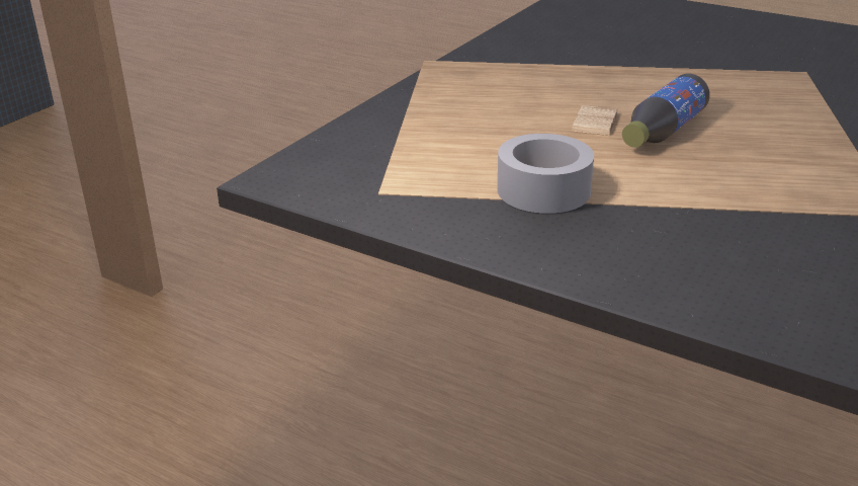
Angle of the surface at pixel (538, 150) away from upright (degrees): 0
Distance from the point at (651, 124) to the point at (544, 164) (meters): 0.152
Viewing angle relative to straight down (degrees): 59
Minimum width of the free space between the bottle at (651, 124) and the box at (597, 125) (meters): 0.028
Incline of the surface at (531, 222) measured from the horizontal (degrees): 0
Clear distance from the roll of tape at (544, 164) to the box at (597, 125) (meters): 0.119
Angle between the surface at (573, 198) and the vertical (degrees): 0
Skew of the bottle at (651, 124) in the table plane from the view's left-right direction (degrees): 53
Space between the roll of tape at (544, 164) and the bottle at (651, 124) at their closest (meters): 0.089
